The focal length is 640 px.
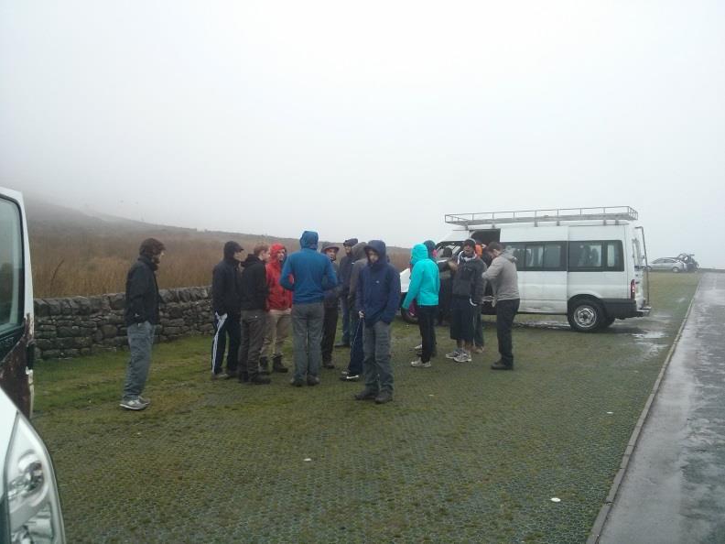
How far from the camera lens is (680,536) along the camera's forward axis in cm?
392

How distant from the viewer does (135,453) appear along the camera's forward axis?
5.40 meters

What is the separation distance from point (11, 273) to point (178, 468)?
83.6 inches

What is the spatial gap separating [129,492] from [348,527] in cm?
167

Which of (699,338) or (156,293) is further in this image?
(699,338)

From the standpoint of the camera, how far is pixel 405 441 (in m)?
5.77

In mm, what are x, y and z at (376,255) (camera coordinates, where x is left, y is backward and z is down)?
(-168, -7516, -189)

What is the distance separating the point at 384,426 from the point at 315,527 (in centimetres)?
237

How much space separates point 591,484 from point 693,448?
1.57 meters

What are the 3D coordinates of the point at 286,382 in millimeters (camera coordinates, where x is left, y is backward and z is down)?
(997, -8398, 1457)

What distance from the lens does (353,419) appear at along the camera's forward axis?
6531 millimetres

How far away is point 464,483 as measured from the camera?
4.74m

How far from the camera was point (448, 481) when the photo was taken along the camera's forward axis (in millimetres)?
4785

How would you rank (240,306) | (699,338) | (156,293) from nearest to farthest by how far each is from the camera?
1. (156,293)
2. (240,306)
3. (699,338)

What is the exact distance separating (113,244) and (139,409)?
1190 cm

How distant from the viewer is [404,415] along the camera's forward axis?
6.73 metres

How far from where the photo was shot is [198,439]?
5831 millimetres

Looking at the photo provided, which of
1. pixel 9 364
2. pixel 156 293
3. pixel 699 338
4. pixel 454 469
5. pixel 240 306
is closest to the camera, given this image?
pixel 9 364

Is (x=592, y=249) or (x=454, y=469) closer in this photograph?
(x=454, y=469)

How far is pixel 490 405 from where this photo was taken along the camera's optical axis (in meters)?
7.17

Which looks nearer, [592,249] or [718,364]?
[718,364]

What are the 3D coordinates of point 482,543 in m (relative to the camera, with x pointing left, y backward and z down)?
(-0.71, -3.78, 1.61)

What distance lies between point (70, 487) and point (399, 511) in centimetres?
240
